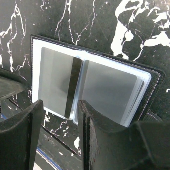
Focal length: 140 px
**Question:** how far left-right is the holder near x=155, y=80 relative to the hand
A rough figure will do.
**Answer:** right by 8cm

